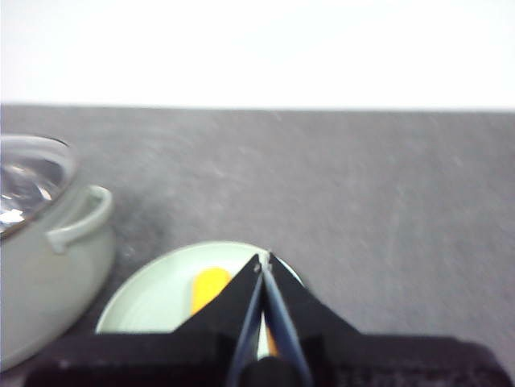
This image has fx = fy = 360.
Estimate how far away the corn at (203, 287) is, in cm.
35.2
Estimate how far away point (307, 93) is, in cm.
78.2
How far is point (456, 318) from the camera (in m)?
0.350
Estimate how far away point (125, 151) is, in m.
0.696
